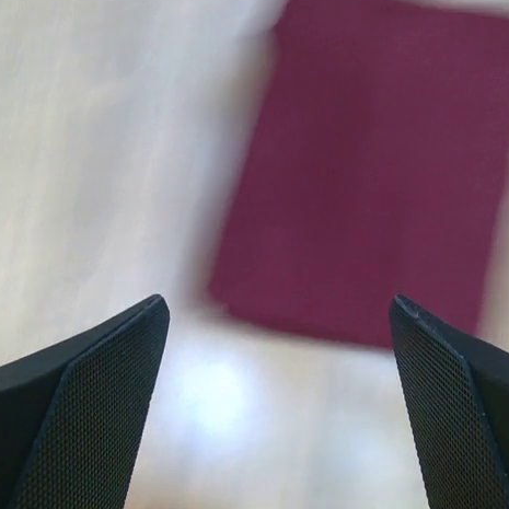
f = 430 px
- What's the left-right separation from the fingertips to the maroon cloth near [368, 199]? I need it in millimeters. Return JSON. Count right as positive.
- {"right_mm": 60}
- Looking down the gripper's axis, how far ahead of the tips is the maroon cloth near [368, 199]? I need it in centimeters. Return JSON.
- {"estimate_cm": 14.7}
